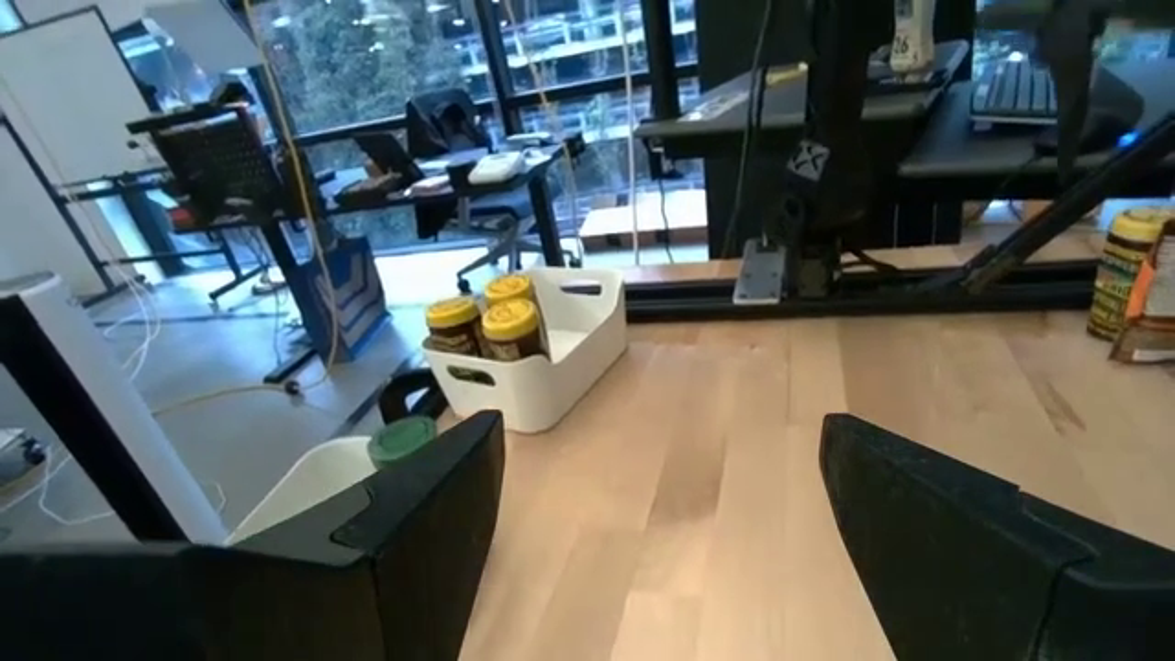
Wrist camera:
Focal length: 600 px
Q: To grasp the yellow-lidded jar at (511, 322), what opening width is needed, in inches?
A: Around 2.0 inches across.
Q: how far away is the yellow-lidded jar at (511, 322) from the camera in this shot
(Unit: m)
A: About 0.505 meters.
